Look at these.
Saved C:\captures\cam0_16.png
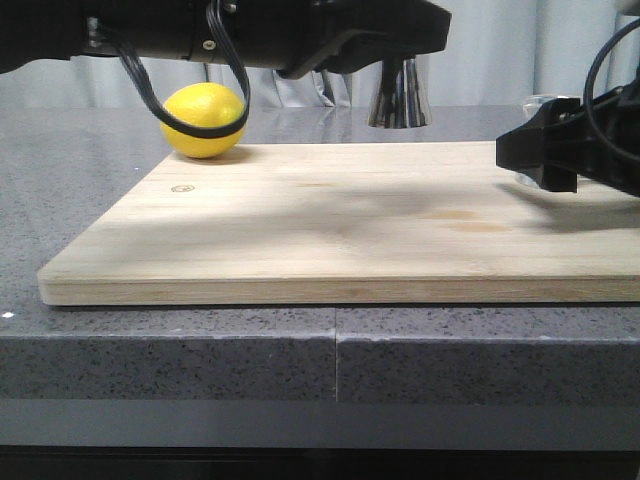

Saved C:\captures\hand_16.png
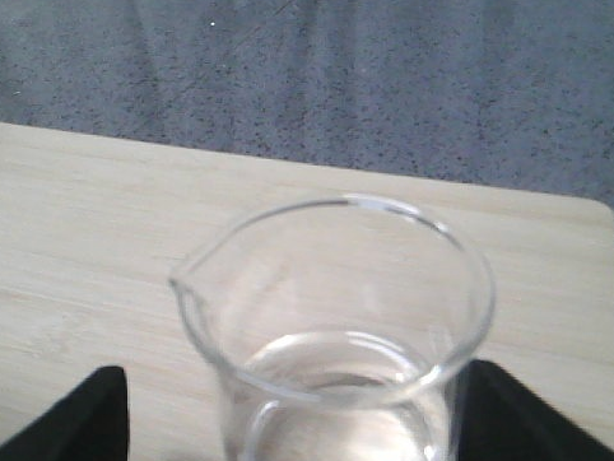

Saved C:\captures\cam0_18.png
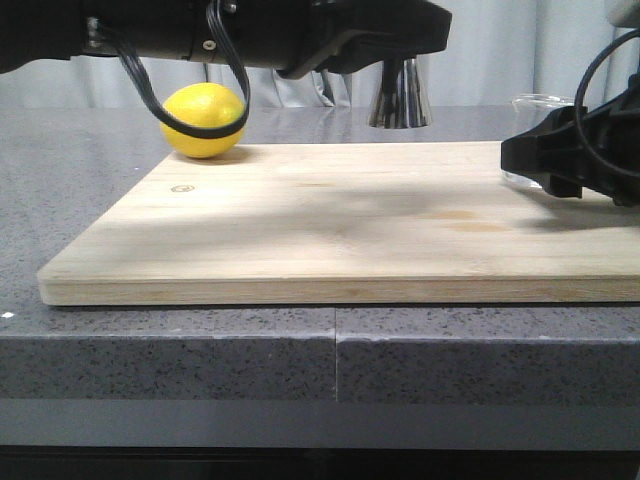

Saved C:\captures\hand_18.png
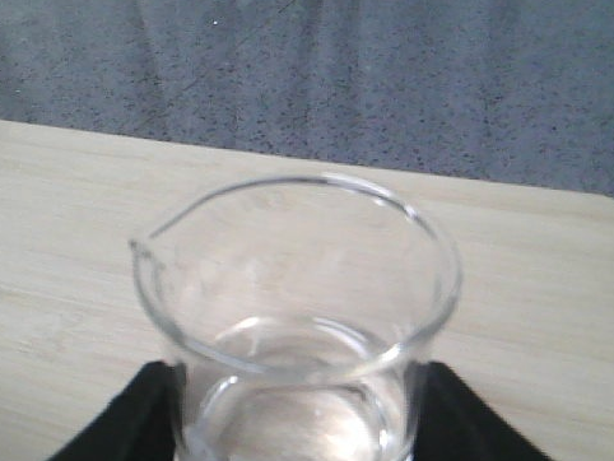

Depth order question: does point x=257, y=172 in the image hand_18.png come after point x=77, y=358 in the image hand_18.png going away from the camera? Yes
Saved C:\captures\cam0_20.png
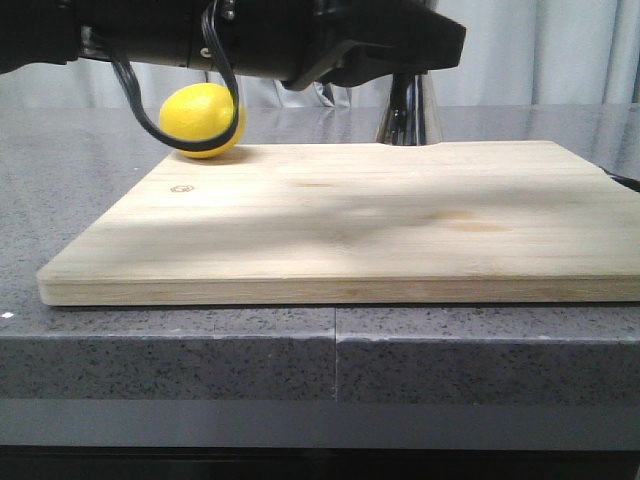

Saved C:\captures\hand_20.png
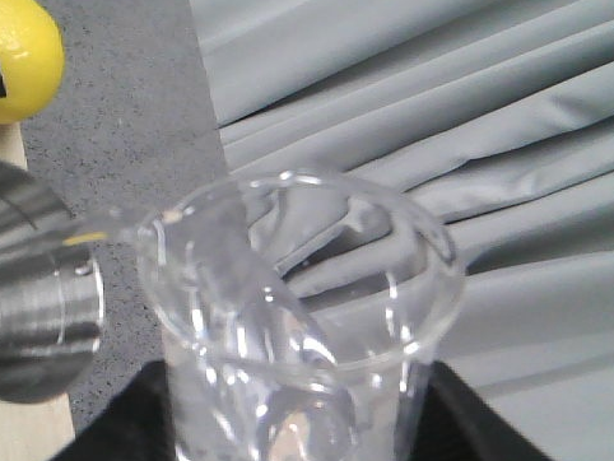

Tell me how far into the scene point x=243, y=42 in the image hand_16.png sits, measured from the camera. 41.7cm
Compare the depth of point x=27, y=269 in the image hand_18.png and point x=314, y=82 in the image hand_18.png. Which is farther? Point x=314, y=82 in the image hand_18.png
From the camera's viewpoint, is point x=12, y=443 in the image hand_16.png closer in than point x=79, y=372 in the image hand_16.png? Yes
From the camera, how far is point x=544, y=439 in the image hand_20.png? 59.8cm
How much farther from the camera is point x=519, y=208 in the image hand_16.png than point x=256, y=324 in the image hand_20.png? 10.4cm
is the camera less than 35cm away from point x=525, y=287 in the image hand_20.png No
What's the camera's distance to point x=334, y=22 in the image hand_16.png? 44.3cm
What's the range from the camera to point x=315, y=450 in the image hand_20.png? 7.7cm
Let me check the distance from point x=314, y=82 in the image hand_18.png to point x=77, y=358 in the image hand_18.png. 23.3cm
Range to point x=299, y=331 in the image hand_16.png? 16.4cm
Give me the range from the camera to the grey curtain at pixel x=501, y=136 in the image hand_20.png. 59.5cm
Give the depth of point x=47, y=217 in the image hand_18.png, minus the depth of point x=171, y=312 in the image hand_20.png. 11.9cm
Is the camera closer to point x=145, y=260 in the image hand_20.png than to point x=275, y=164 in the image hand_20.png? Yes
